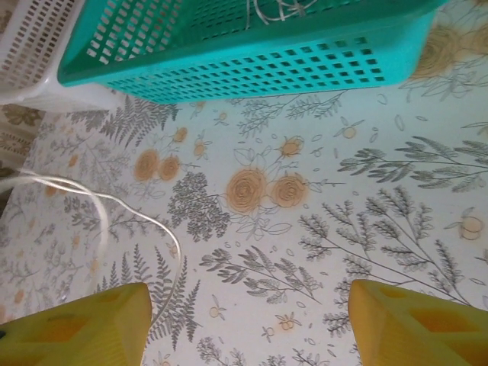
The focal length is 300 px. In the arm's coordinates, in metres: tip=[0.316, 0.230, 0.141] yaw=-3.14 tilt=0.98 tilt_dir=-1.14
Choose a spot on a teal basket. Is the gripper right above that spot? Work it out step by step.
Teal basket: at (141, 36)
Going straight down, the gripper lands at: (352, 304)
Gap right in the picture ≈ -0.186 m
Gap up in the picture ≈ 0.301 m
Picture right, in the arm's axes = (cos(yaw), sin(yaw)) = (cos(-3.14), sin(-3.14)) = (-1.000, -0.002)
Picture up, in the arm's axes = (-sin(yaw), cos(yaw)) = (0.002, -1.000)
Move = gap right × picture right + gap up × picture up = -0.186 × (-1.000, -0.002) + 0.301 × (0.002, -1.000) = (0.187, -0.301) m
New position = tip + move = (0.316, 0.230) + (0.187, -0.301) = (0.503, -0.071) m
Length of the move = √(0.187² + (-0.301)²) = 0.354 m
Lined up (within 0.02 m)? 0.354 ≥ 0.02, so no
